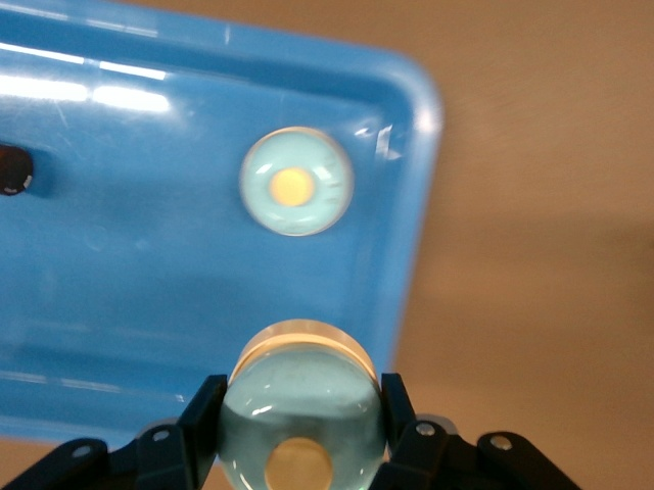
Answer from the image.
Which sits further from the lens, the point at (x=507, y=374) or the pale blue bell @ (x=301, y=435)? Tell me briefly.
My answer is the point at (x=507, y=374).

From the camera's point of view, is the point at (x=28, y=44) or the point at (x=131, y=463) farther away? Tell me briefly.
The point at (x=28, y=44) sits farther back.

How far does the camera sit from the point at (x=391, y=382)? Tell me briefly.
Its depth is about 5.7 in.

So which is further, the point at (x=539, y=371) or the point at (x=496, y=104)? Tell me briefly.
The point at (x=539, y=371), it's more distant.

